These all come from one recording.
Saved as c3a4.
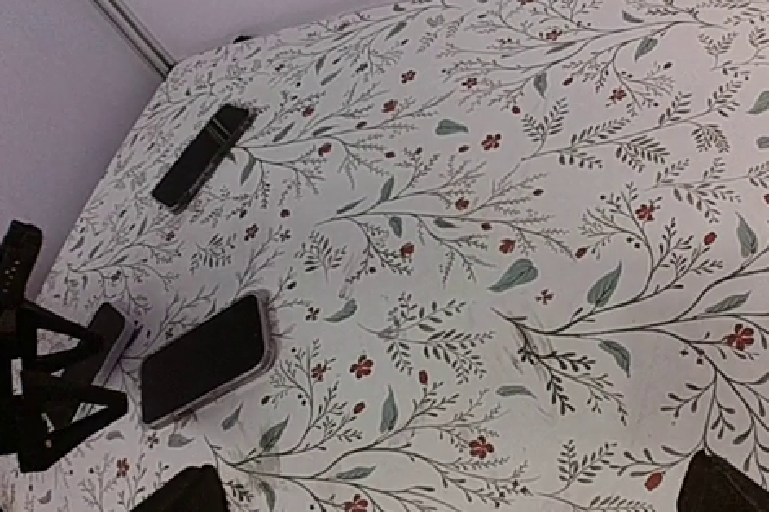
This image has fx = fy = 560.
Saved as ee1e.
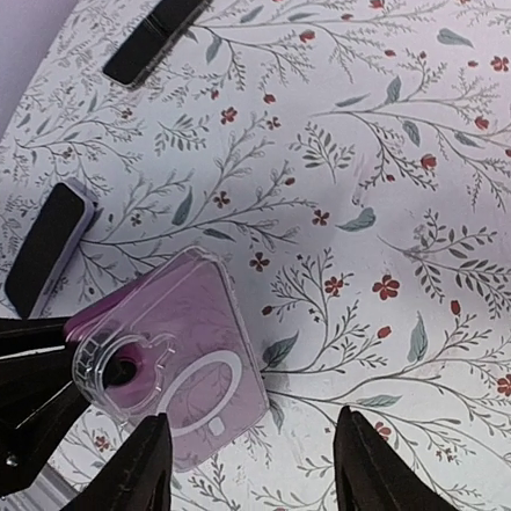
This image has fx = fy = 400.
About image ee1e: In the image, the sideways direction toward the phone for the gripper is left.
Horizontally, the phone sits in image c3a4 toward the left.
